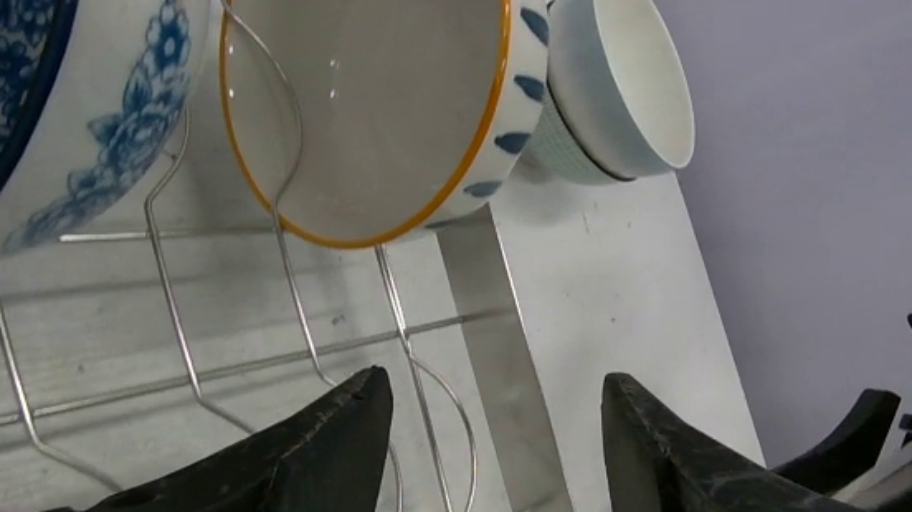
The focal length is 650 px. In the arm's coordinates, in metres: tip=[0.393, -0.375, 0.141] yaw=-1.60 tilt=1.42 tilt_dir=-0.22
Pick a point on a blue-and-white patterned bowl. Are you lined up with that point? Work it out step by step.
Blue-and-white patterned bowl: at (66, 60)
Where the gripper would land if it went straight down: (222, 460)
Gap right in the picture ~ -0.097 m
Gap up in the picture ~ 0.019 m
Picture right, in the arm's axes = (cos(yaw), sin(yaw)) = (cos(-1.60), sin(-1.60)) = (-0.029, -1.000)
Picture up, in the arm's axes = (-sin(yaw), cos(yaw)) = (1.000, -0.029)
Move = gap right * picture right + gap up * picture up = -0.097 * (-0.029, -1.000) + 0.019 * (1.000, -0.029) = (0.022, 0.096) m
Target = tip + move = (0.393, -0.375) + (0.022, 0.096) = (0.415, -0.279) m
Length of the move = sqrt(0.022**2 + 0.096**2) = 0.098 m
Lined up (within 0.02 m)? 0.098 >= 0.02, so no
